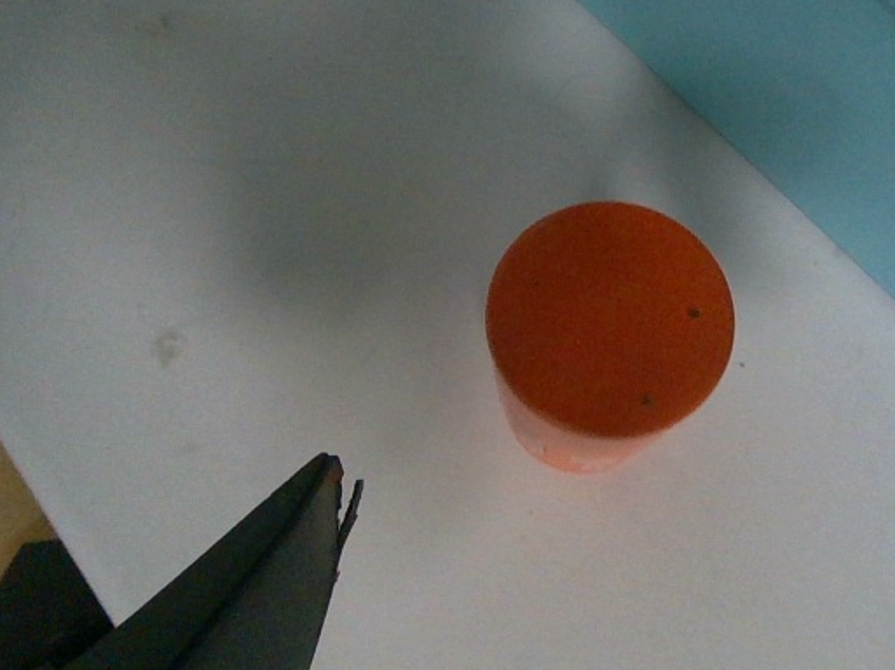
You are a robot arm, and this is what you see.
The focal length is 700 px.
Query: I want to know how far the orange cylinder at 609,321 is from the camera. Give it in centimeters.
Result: Somewhere near 12.6 centimeters.
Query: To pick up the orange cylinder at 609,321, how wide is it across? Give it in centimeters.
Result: Approximately 4.6 centimeters.
